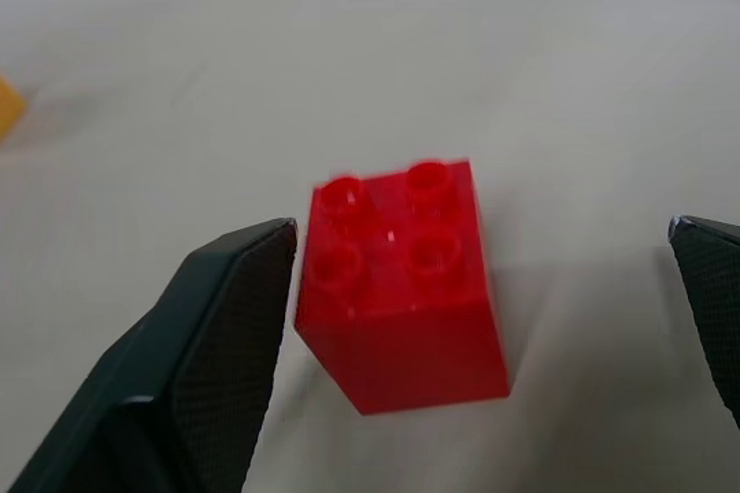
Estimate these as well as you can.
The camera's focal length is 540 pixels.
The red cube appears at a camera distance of 3.4 inches.
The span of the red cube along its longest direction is 1.7 inches.
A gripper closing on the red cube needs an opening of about 1.2 inches.
